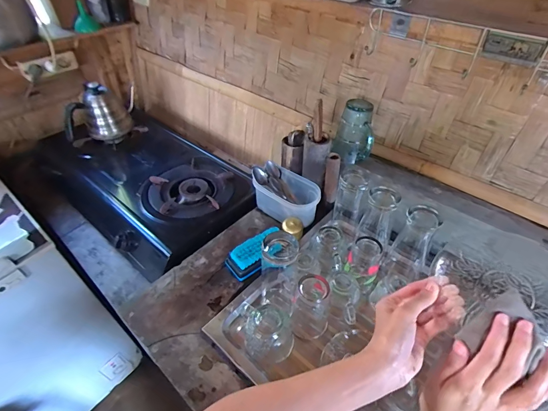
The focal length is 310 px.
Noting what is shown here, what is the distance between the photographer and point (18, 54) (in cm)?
95.0

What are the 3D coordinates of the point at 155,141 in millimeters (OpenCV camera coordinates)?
(-401, -218, 1044)

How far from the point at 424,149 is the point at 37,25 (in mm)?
1197

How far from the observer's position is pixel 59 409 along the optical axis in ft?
3.534

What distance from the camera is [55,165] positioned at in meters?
0.973

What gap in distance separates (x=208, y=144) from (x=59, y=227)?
1.747 feet

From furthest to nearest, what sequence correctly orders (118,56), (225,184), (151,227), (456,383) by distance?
(118,56)
(225,184)
(151,227)
(456,383)

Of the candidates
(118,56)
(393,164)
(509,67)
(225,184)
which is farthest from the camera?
(118,56)

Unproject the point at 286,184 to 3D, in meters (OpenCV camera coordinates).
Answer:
(0.031, -0.052, 0.769)

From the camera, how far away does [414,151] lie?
678 millimetres

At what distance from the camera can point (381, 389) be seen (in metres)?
0.318

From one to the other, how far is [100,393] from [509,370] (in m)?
1.398

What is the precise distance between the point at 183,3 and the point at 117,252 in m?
0.751

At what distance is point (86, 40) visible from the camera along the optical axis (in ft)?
3.444

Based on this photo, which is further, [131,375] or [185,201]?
[131,375]

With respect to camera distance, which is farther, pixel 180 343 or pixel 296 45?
pixel 296 45

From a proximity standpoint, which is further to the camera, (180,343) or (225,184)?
(225,184)

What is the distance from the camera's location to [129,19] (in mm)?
1119

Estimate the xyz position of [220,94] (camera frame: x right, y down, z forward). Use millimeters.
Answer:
(-169, -355, 981)

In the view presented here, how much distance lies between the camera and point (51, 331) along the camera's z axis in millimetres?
908

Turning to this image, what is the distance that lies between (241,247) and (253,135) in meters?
0.449

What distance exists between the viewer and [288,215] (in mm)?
687

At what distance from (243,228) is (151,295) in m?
0.235
